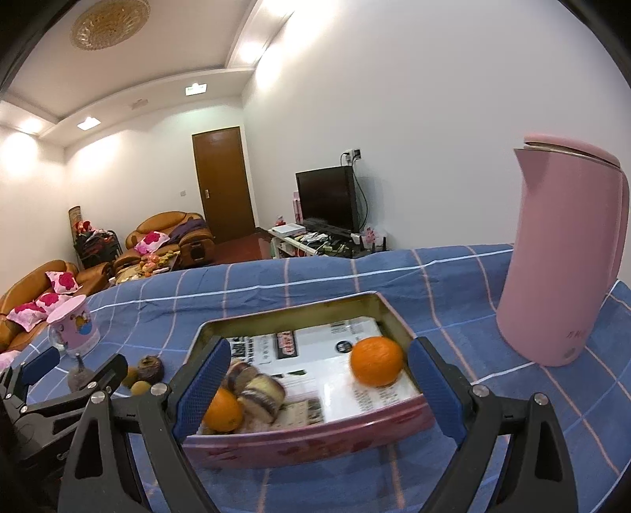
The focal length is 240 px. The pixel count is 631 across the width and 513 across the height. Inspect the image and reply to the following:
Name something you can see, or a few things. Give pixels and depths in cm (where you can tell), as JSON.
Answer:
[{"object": "tall pink jug", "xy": [564, 257]}, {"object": "pink tin", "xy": [316, 438], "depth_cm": 12.1}]

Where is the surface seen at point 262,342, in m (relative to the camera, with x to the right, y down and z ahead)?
(-0.062, 0.080, 0.261)

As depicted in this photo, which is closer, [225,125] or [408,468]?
[408,468]

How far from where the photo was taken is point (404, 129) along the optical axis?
1.088 metres

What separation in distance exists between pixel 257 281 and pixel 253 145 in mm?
3887

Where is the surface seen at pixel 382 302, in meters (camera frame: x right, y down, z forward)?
(0.066, 0.031, 0.243)

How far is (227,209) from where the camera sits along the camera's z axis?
404.8 centimetres

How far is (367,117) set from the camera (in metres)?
1.290

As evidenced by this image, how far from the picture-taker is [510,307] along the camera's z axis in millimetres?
201

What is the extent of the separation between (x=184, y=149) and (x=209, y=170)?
0.635 meters

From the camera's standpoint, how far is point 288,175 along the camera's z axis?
8.492ft

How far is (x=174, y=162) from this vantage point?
3330 millimetres

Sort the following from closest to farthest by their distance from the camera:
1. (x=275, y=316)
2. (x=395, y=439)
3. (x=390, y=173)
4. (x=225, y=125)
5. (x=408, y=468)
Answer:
(x=408, y=468) < (x=395, y=439) < (x=275, y=316) < (x=390, y=173) < (x=225, y=125)

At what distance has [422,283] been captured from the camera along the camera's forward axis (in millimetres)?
284

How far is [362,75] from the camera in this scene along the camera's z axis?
115.8cm

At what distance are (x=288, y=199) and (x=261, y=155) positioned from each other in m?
1.093

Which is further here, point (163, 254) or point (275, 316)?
point (163, 254)

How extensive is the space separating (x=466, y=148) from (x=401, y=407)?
3.678 ft
